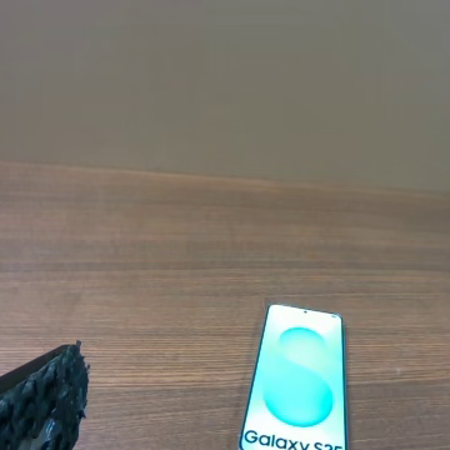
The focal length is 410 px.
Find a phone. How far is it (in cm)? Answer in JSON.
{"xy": [295, 419], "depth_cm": 27.6}
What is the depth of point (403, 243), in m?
0.524
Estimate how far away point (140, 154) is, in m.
0.567
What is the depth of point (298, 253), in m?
0.466
